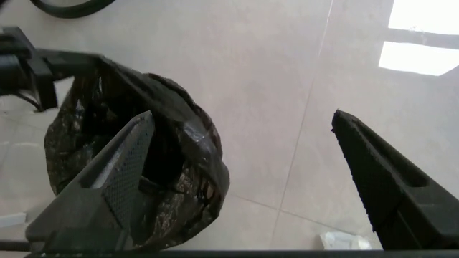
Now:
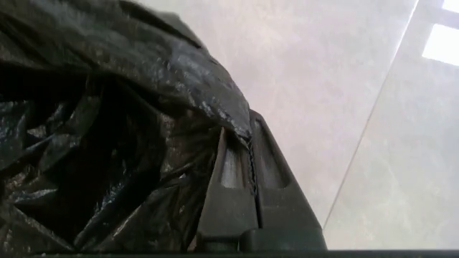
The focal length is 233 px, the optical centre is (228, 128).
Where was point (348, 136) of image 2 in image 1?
[290, 135]
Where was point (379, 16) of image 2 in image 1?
[299, 59]
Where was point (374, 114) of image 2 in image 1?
[304, 119]
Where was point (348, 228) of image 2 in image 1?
[298, 195]
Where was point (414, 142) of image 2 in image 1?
[330, 135]
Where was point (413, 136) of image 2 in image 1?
[329, 131]
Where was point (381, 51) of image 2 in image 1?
[303, 80]
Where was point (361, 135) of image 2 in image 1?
[298, 134]
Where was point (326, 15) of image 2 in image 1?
[268, 60]
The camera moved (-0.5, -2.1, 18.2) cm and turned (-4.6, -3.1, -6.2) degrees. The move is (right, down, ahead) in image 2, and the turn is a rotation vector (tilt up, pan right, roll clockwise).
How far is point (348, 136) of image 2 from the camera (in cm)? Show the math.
In image 1: (290, 135)
Lens distortion: small
Without the rotation = (290, 135) rotated by (4.6, 3.1, 6.2) degrees = (304, 124)
Disparity in x = 304 - 348 = -44 px
Pixels from centre = 304 - 228 = 76 px
Depth = (focal length * move right - pixels from centre * move ahead) / disparity = (233 * (-0.5) - 76 * 18.2) / (-44) = (-116.5 - 1383.2) / (-44) = -1499.7 / (-44) = 34.1 cm
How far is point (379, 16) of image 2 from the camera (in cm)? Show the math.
In image 1: (299, 59)
Lens distortion: small
Without the rotation = (299, 59) rotated by (4.6, 3.1, 6.2) degrees = (324, 46)
Disparity in x = 324 - 379 = -55 px
Pixels from centre = 324 - 228 = 96 px
Depth = (focal length * move right - pixels from centre * move ahead) / disparity = (233 * (-0.5) - 96 * 18.2) / (-55) = (-116.5 - 1747.2) / (-55) = -1863.7 / (-55) = 33.9 cm
